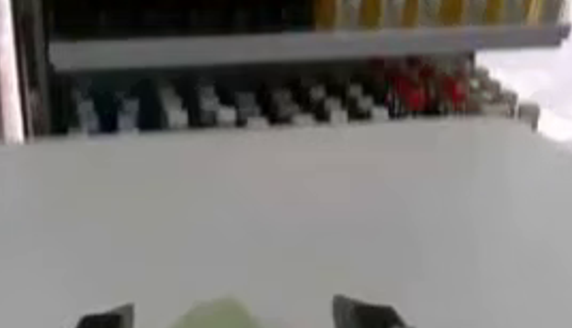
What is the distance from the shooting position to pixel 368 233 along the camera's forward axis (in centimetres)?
47.1

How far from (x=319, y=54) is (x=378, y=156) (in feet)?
1.940

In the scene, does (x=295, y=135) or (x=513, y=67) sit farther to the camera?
(x=513, y=67)

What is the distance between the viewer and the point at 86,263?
41.4cm

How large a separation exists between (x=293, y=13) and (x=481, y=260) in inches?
30.09

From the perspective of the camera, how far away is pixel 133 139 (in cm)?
57.7

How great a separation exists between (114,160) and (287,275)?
0.637 ft

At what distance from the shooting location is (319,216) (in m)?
0.487

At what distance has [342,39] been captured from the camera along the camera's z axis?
1141 mm

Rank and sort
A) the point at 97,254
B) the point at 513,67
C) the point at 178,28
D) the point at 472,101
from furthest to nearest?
the point at 513,67 → the point at 472,101 → the point at 178,28 → the point at 97,254

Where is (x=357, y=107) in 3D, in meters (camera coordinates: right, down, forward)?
(0.125, -0.101, 1.287)

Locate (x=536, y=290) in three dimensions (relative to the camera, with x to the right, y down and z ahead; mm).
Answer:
(145, 74, 426)

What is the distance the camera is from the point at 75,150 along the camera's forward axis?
55.2 cm

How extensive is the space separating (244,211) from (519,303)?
0.598 ft

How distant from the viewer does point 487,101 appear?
1311mm

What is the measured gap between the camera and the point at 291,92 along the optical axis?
4.439 feet

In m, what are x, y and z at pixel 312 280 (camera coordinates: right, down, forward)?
(0.015, 0.068, 0.417)

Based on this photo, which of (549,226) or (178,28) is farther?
(178,28)

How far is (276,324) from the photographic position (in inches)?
14.81

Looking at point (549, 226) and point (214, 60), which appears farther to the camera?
point (214, 60)

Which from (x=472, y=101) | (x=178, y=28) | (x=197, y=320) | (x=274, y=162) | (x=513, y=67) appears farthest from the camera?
(x=513, y=67)

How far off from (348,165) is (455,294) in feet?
0.571

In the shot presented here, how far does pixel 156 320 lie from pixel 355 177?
0.224 m
